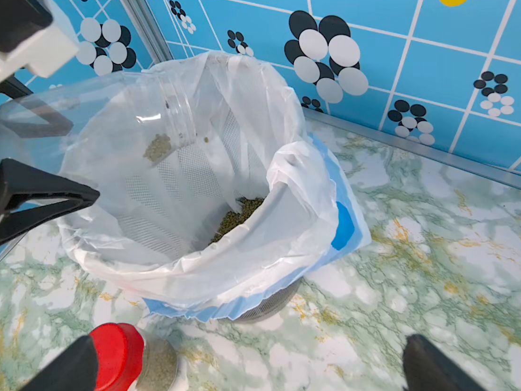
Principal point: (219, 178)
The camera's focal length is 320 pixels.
(1) What move, in cm along the camera axes (x right, y up, z forward), would bring the gripper's fingertips exactly to the red lid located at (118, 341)?
Solution: (-13.6, -12.2, 25.2)
